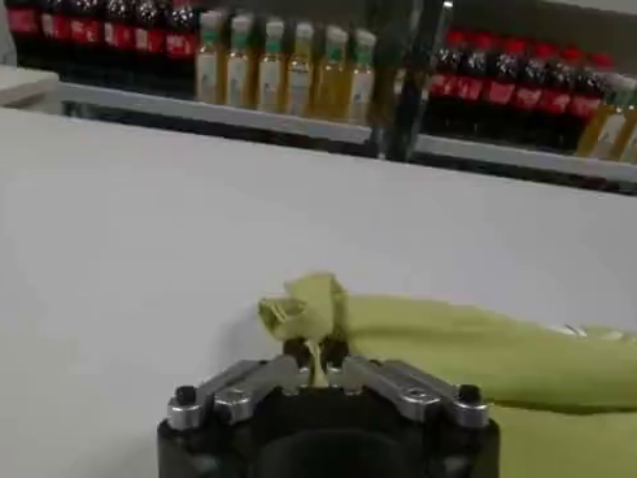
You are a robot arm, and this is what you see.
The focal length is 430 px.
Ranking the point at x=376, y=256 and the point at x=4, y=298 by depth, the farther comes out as the point at x=376, y=256.
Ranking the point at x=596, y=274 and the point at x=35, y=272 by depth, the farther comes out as the point at x=596, y=274.
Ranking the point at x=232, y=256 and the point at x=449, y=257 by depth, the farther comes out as the point at x=449, y=257.
